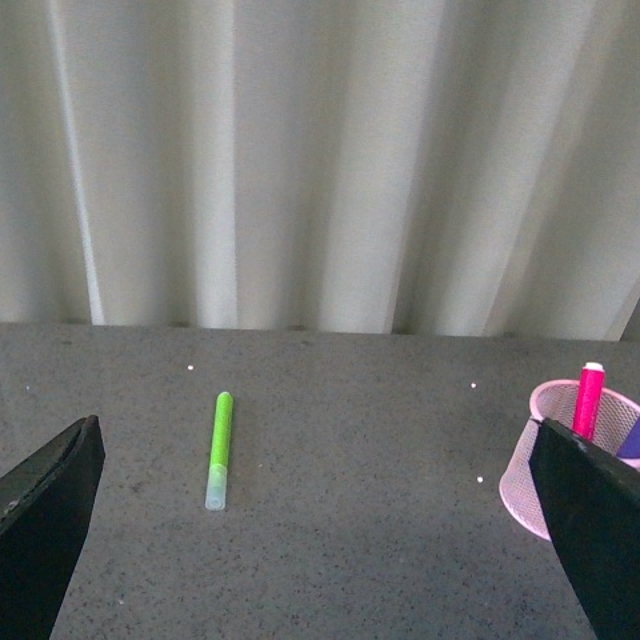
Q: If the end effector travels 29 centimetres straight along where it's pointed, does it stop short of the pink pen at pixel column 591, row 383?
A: No.
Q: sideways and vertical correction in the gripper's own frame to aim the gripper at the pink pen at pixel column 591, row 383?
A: The gripper should go 21 centimetres to the right and 14 centimetres down.
